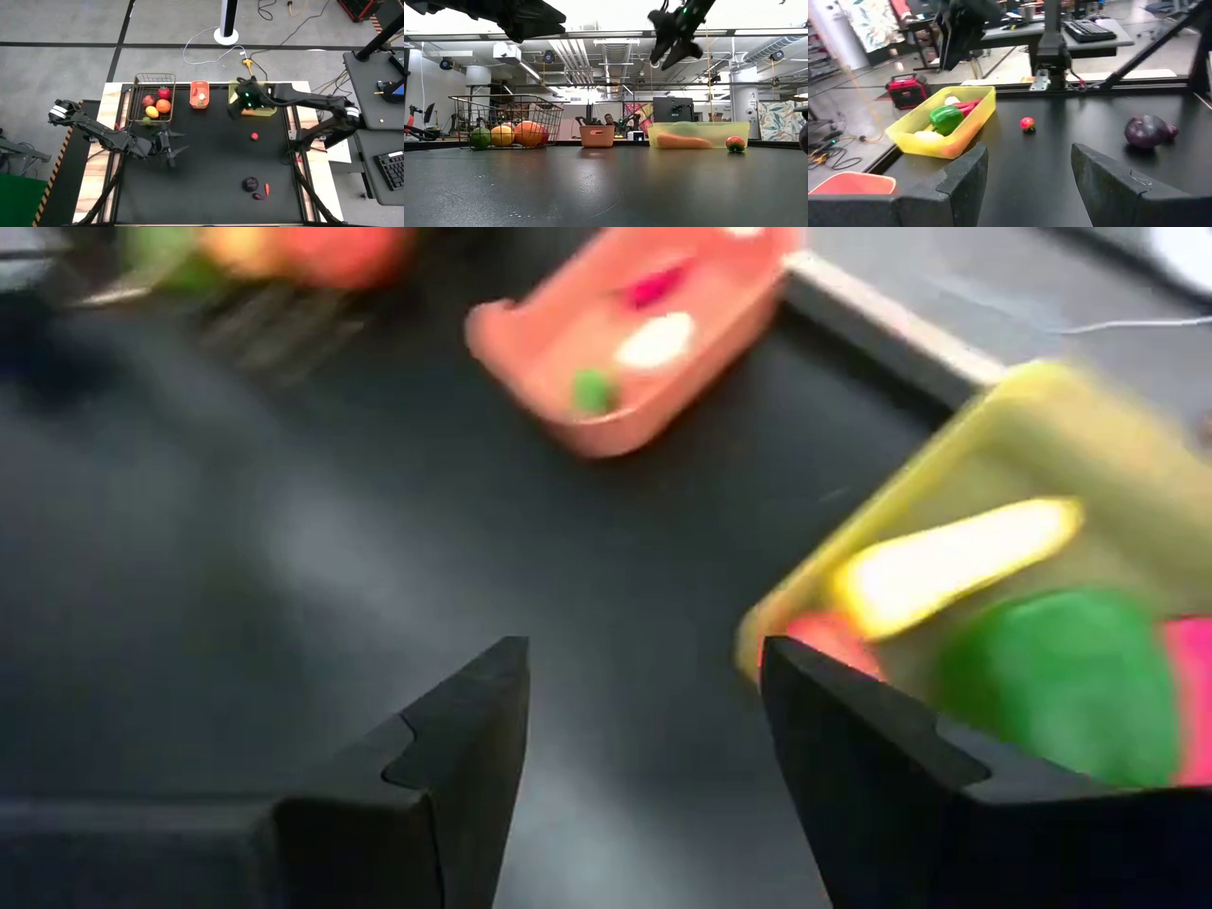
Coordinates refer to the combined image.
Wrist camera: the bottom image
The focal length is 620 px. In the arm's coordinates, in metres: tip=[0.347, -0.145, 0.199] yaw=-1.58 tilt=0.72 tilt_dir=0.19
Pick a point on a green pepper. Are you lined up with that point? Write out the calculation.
Green pepper: pixel (1060, 675)
Where the gripper would land if lowered vertically: (695, 742)
Offset right in the picture ≈ 0.132 m
Offset up in the picture ≈ 0.017 m
Picture right, in the arm's axes = (cos(yaw), sin(yaw)) = (cos(-1.58), sin(-1.58)) = (-0.009, -1.000)
Picture up, in the arm's axes = (-sin(yaw), cos(yaw)) = (1.000, -0.009)
Move = offset right * picture right + offset up * picture up = 0.132 * (-0.009, -1.000) + 0.017 * (1.000, -0.009) = (0.016, -0.132) m
Target = tip + move = (0.347, -0.145) + (0.016, -0.132) = (0.363, -0.277) m
Distance to move = sqrt(0.016^2 + (-0.132)^2) = 0.133 m
Lined up (within 0.02 m)? 0.133 >= 0.02, so no
